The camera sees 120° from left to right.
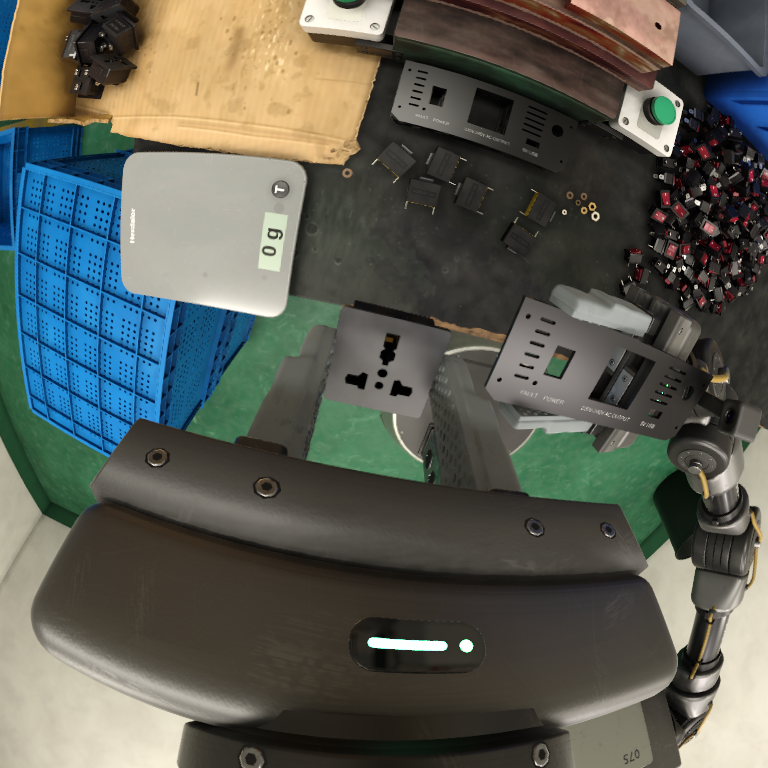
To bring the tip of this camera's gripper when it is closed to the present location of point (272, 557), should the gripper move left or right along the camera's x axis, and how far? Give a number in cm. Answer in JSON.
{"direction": "left", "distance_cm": 1.6}

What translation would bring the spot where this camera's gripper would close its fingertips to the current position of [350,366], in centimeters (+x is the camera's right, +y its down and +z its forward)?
(-1.4, 0.2, -0.3)

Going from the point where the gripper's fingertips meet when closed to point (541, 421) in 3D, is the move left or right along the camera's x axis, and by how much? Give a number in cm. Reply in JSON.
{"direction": "right", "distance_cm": 9.1}

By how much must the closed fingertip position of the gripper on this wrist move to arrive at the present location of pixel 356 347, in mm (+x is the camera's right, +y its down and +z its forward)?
(-11, -5, -7)

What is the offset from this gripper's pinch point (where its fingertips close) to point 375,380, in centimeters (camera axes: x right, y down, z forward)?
(-0.4, 0.8, 0.1)

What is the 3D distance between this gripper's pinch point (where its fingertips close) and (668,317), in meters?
0.18

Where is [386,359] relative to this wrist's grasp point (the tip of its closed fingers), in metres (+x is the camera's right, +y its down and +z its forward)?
(0.001, -0.001, 0.001)

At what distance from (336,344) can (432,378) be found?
0.04 m

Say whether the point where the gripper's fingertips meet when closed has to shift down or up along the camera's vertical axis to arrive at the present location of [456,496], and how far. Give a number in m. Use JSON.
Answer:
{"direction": "down", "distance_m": 0.031}

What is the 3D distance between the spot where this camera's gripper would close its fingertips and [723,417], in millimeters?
235

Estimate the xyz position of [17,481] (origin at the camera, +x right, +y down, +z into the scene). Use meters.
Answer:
(-2.591, 0.689, 1.605)

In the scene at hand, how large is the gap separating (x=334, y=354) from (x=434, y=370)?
4.1 cm

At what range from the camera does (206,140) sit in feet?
0.95

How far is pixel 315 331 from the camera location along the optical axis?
0.14 meters

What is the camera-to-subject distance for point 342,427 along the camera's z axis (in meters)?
1.45

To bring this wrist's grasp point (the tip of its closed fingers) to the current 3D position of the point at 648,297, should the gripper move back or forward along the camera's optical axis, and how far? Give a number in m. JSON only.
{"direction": "forward", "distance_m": 0.048}

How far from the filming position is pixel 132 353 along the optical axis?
20.03 inches

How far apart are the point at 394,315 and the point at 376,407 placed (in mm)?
43

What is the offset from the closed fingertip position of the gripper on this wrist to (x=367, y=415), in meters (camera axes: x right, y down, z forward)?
(-0.064, 0.132, 1.267)

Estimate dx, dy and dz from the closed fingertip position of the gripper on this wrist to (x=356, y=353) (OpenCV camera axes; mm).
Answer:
(-11, -3, -6)
